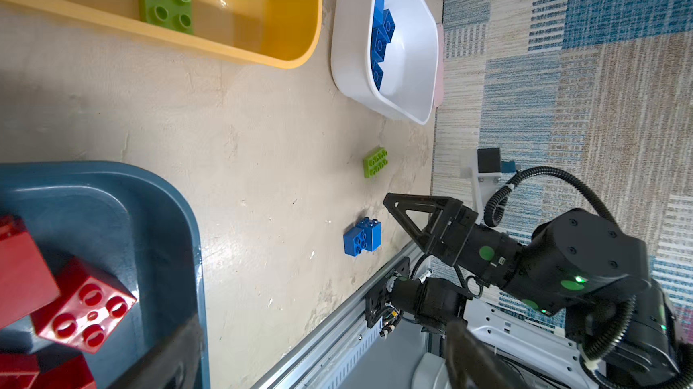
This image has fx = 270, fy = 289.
How far apart sideways are the gripper tips and the red lego near [79, 319], and in what direction? Give it in cm. Just the number. Positive means right.
-13.4
Need to align with the yellow bin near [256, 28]: what's my horizontal and vertical correction? Give it in cm. Just the number. Positive means right and down.
-6.6, -9.7
Estimate the distance from the camera to the red lego near [79, 319]. Give it in cm. Just the number.
14.5
